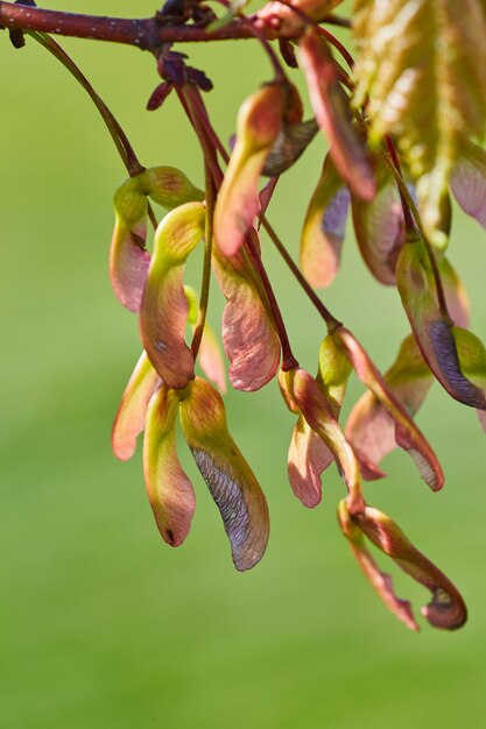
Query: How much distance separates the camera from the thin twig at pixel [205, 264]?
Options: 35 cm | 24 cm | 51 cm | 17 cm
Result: 35 cm
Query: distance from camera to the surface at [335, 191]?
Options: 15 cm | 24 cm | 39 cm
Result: 39 cm
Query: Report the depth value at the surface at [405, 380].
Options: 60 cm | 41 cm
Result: 41 cm
